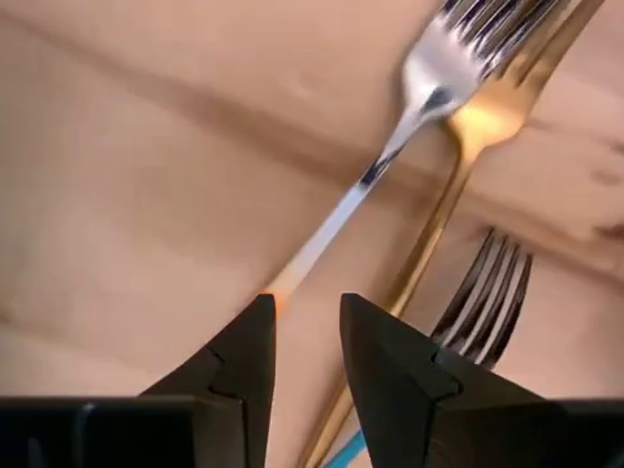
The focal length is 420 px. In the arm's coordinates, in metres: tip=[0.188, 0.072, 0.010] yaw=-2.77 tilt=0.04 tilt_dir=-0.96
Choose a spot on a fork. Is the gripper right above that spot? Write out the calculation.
Fork: pixel (477, 323)
Where the gripper would land: (308, 268)
Error right in the image ~ 0.058 m
Error up in the image ~ -0.020 m
Image right, in the arm's axes = (cos(yaw), sin(yaw)) = (cos(-2.77), sin(-2.77)) = (-0.932, -0.363)
Image up, in the arm's axes = (-sin(yaw), cos(yaw)) = (0.363, -0.932)
Move = error right * image right + error up * image up = 0.058 * (-0.932, -0.363) + (-0.020) * (0.363, -0.932) = (-0.061, -0.002) m
New position = tip + move = (0.188, 0.072) + (-0.061, -0.002) = (0.127, 0.070) m
Length of the move = sqrt((-0.061)**2 + (-0.002)**2) = 0.061 m
Lined up (within 0.02 m)? 0.061 >= 0.02, so no
